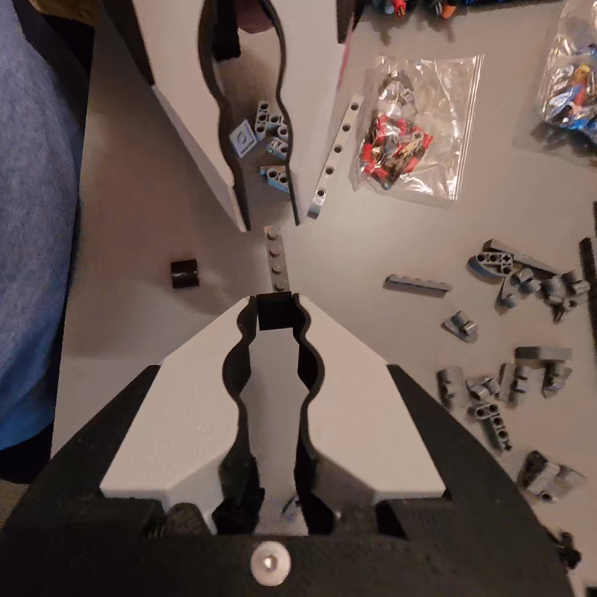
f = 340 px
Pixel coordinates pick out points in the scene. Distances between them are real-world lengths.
the spot at [287, 71] to the spot at [289, 297] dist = 8.3 cm
the grey plate at [276, 260] to the spot at [96, 136] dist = 16.7 cm
the spot at [466, 500] to the spot at [42, 265] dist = 22.5 cm
the spot at [590, 199] to the spot at [126, 292] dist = 31.6 cm
lens-to-spot at [590, 199] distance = 25.2 cm
the grey plate at [276, 260] camera depth = 15.8 cm
the spot at [466, 500]/the spot at [42, 265] farther from lens = the spot at [42, 265]
measured depth of the spot at [126, 292] = 20.7 cm
